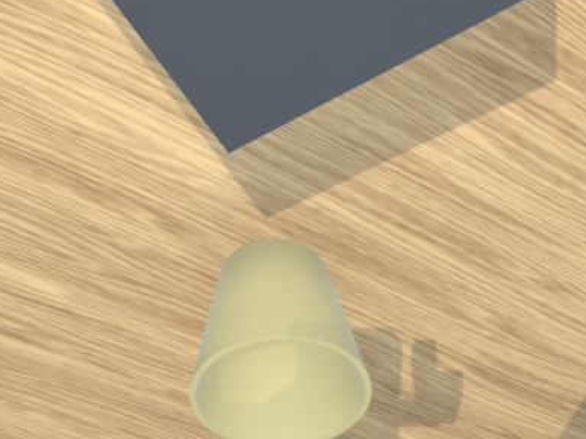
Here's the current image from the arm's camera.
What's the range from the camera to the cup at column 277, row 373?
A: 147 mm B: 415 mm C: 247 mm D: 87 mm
B
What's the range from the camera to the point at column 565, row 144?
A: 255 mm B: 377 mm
B
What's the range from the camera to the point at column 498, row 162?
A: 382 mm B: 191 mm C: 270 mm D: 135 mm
A
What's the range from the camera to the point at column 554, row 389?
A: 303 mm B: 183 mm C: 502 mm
C
